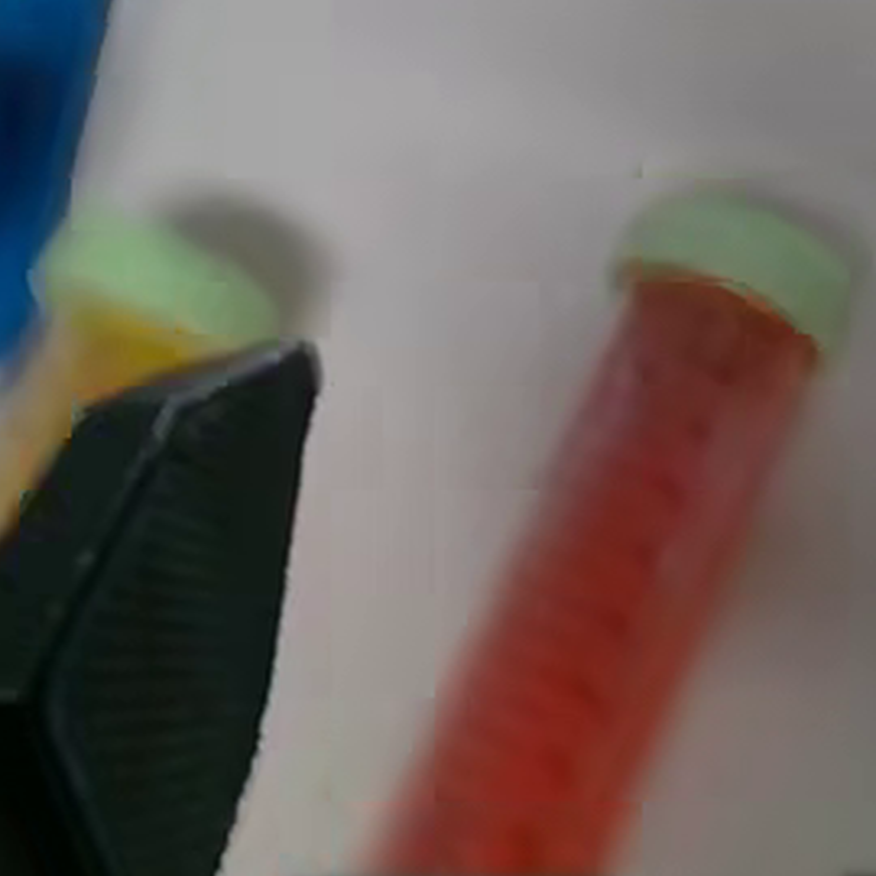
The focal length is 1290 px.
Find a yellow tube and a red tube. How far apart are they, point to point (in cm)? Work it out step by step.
Yellow tube: pixel (128, 313), depth ≈ 18.3 cm
Red tube: pixel (595, 566), depth ≈ 16.6 cm
Gap in the image plane ≈ 7.5 cm
Depth gap = 18.3 - 16.6 = 1.7 cm
Distance = √(gap in the image plane² + depth gap²) = √(7.5² + 1.7²) = 7.7 cm
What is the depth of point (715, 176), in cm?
20.3
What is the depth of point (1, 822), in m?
0.061
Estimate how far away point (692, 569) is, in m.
0.166
